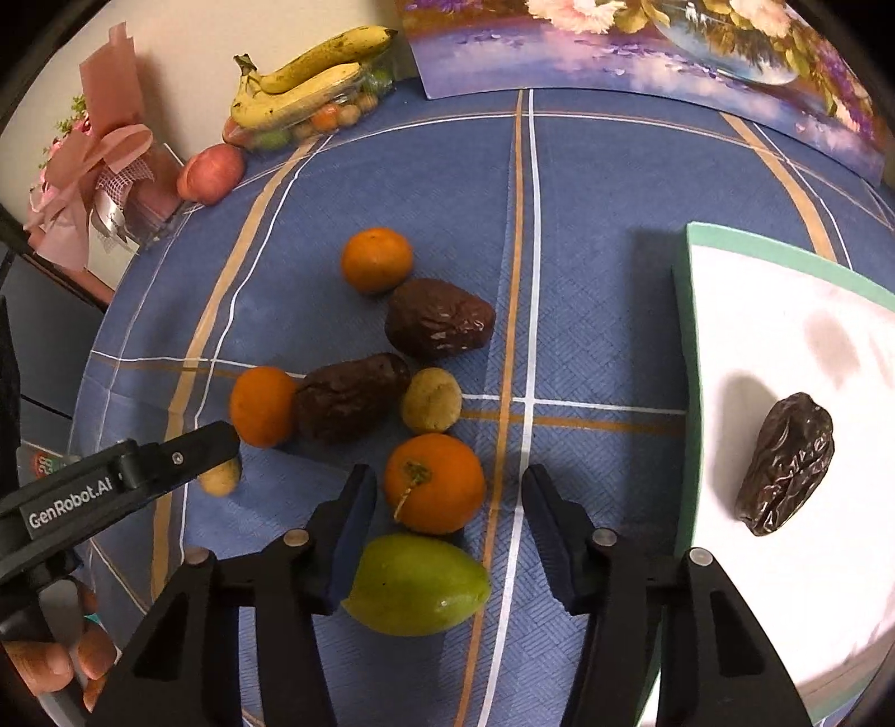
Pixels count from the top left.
<question>Can I get the width of the orange seen at (433, 483), in mm?</question>
<answer>34mm</answer>
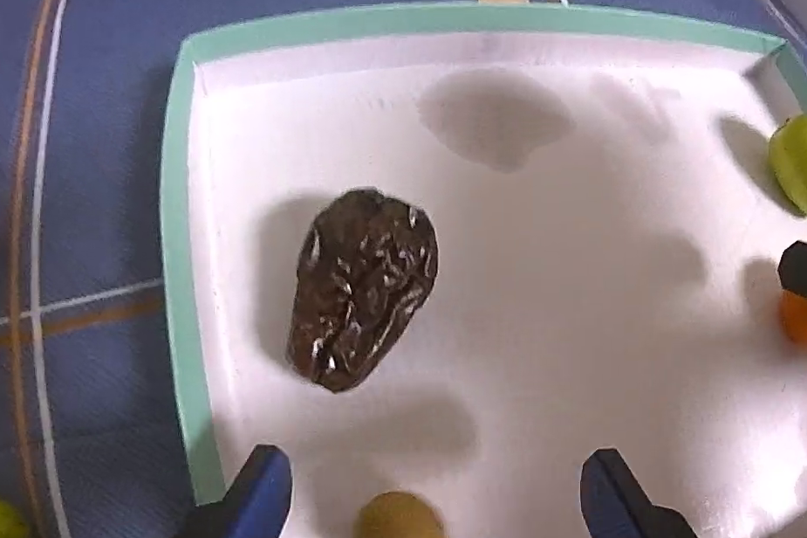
<question>Can I get the width of the dark wrinkled fruit seen at (365, 270), in mm?</question>
<answer>34mm</answer>
